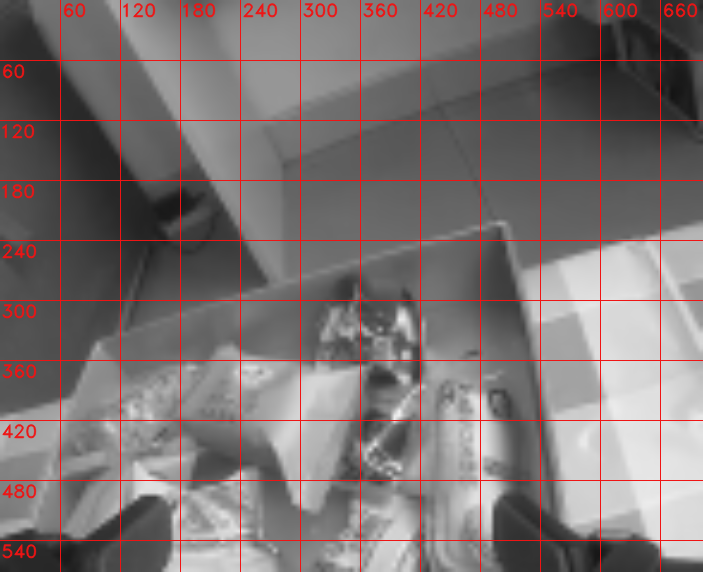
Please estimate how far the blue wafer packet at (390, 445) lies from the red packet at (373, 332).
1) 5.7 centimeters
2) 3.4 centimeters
1
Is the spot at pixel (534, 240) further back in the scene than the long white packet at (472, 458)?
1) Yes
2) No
1
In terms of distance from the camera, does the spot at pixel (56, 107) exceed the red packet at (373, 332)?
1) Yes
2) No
1
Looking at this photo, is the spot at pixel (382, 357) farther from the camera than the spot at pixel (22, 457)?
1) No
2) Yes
1
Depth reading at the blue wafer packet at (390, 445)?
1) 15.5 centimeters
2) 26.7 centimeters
2
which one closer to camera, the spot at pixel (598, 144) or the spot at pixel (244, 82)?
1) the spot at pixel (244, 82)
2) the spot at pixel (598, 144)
2
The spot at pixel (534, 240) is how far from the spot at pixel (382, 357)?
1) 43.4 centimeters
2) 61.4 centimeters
2
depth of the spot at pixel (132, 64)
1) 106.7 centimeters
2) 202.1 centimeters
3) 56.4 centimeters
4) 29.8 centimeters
1
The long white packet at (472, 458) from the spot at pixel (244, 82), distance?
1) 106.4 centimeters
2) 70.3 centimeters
1
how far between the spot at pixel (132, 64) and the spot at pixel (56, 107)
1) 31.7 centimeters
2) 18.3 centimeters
2
